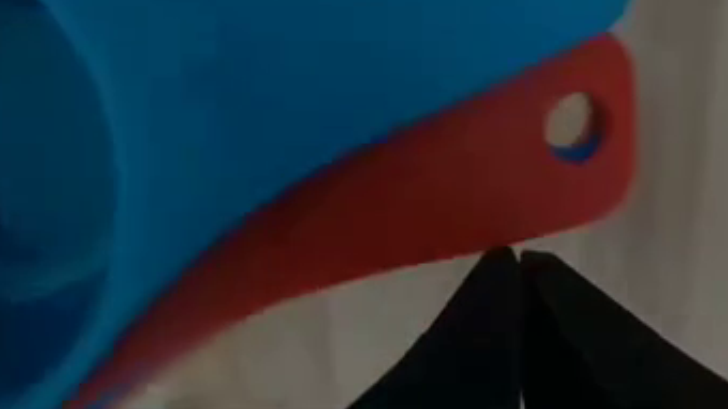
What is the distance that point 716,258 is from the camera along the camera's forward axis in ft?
0.480

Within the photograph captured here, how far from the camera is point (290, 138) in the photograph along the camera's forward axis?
8.4 cm

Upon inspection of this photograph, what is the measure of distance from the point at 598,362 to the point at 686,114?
0.094 meters

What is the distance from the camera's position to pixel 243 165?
0.082 metres

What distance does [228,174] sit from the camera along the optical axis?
0.269 ft

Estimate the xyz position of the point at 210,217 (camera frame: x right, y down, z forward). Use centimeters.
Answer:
(-1.7, 0.1, 8.2)

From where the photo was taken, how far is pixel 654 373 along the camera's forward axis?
0.063 metres

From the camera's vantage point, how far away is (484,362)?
66 mm

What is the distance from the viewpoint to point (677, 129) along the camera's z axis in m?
0.140

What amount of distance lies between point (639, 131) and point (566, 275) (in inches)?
2.63

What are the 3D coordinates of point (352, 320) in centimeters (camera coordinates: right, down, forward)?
(-0.2, 2.5, 15.6)

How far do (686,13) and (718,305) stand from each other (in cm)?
6.6

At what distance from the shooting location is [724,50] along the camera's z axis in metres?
0.136

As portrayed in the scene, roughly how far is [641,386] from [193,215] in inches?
2.00

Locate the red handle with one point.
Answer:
[499, 174]
